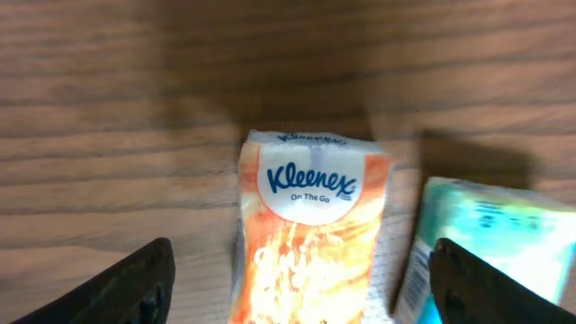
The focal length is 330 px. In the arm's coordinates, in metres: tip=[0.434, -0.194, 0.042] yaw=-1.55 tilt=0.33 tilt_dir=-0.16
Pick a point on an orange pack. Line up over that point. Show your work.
Orange pack: at (313, 175)
Where the gripper would land: (293, 236)
Gap right in the image ≈ 0.006 m
Gap up in the image ≈ 0.021 m
Image right, in the arm's axes = (cos(yaw), sin(yaw)) = (cos(-1.55), sin(-1.55)) = (0.021, -1.000)
Image up, in the arm's axes = (-sin(yaw), cos(yaw)) = (1.000, 0.021)
Move = gap right * image right + gap up * image up = 0.006 * (0.021, -1.000) + 0.021 * (1.000, 0.021) = (0.021, -0.006) m
New position = tip + move = (0.434, -0.194) + (0.021, -0.006) = (0.455, -0.200) m
Distance to move = sqrt(0.021^2 + (-0.006)^2) = 0.022 m
Already lined up (within 0.02 m)? 0.022 >= 0.02, so no
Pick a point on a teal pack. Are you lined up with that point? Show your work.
Teal pack: at (516, 228)
Where the gripper would land: (293, 236)
Gap right in the image ≈ 0.078 m
Gap up in the image ≈ 0.002 m
Image right, in the arm's axes = (cos(yaw), sin(yaw)) = (cos(-1.55), sin(-1.55)) = (0.021, -1.000)
Image up, in the arm's axes = (-sin(yaw), cos(yaw)) = (1.000, 0.021)
Move = gap right * image right + gap up * image up = 0.078 * (0.021, -1.000) + 0.002 * (1.000, 0.021) = (0.004, -0.078) m
New position = tip + move = (0.434, -0.194) + (0.004, -0.078) = (0.438, -0.272) m
Distance to move = sqrt(0.004^2 + (-0.078)^2) = 0.078 m
Lined up (within 0.02 m)? 0.078 >= 0.02, so no
